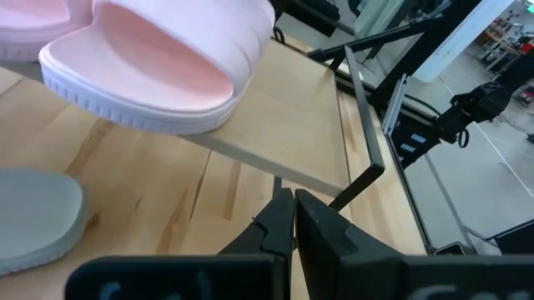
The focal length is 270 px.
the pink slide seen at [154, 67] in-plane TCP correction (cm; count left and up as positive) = +7.5, +4.9
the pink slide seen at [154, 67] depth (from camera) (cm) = 15.1
